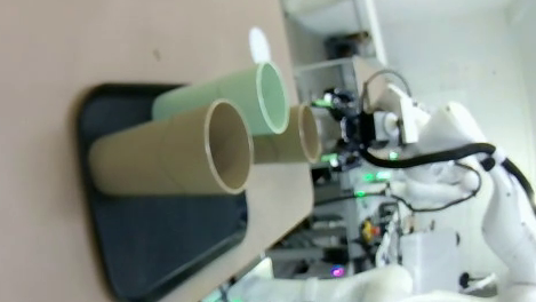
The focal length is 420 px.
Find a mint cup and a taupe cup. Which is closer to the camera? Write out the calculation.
Mint cup: at (255, 88), depth ≈ 44.7 cm
Taupe cup: at (194, 151), depth ≈ 35.0 cm
Depths: 35.0 < 44.7
Answer: taupe cup
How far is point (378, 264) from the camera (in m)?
2.264
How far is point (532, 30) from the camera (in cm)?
325.3
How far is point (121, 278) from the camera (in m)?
0.458
